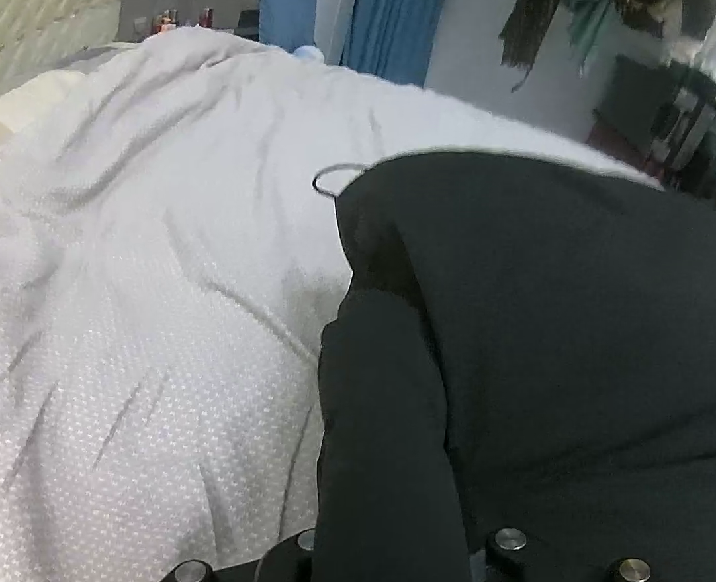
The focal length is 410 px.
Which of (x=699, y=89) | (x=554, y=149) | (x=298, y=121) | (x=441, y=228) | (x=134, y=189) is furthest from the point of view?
(x=699, y=89)

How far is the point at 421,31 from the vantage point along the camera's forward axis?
1.712 metres

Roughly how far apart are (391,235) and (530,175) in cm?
6.6

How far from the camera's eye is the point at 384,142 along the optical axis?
502 mm

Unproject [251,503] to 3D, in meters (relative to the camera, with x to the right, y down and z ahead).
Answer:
(-0.057, 0.104, 0.181)

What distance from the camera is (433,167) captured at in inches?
6.30

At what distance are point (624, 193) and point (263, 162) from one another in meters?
0.359

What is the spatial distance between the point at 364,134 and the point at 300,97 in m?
0.151

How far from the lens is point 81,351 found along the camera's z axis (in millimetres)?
224

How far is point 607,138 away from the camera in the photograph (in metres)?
1.788

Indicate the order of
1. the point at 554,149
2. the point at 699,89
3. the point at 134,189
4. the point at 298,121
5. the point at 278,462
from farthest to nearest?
the point at 699,89, the point at 554,149, the point at 298,121, the point at 134,189, the point at 278,462

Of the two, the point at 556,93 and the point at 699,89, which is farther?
the point at 556,93

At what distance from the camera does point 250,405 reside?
22.1 centimetres

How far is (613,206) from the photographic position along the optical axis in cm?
13.7

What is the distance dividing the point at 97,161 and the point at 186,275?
8.29 inches

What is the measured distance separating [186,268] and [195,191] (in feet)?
0.356

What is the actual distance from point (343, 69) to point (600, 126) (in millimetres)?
1825

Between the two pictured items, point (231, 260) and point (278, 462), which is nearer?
point (278, 462)

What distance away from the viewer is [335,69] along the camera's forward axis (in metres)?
0.728

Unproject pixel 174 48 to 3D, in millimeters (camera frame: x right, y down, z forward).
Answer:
(-303, -398, 524)

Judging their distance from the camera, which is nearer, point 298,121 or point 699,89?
point 298,121

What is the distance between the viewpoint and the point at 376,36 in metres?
1.723

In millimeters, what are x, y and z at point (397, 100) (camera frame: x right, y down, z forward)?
(57, -327, 641)
